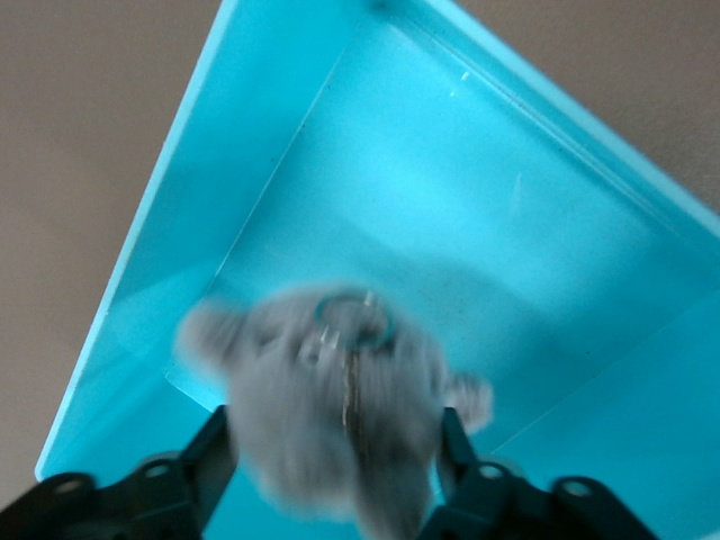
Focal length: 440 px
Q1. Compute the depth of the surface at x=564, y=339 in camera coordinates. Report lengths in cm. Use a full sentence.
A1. The depth of the surface at x=564, y=339 is 25.0 centimetres.

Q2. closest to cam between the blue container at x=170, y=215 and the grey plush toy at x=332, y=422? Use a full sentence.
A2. Comparing the blue container at x=170, y=215 with the grey plush toy at x=332, y=422, the nearer to the camera is the grey plush toy.

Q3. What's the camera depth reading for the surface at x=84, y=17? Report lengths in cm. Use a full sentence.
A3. The camera is separated from the surface at x=84, y=17 by 23.3 centimetres.

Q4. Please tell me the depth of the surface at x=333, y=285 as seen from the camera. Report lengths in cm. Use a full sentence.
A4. The distance between the lens and the surface at x=333, y=285 is 26.8 centimetres.

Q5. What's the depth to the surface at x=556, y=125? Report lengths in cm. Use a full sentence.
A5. Relative to the camera, the surface at x=556, y=125 sits at a depth of 20.3 centimetres.

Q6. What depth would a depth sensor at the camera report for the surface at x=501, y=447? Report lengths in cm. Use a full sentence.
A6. In camera coordinates, the surface at x=501, y=447 has a depth of 29.3 centimetres.

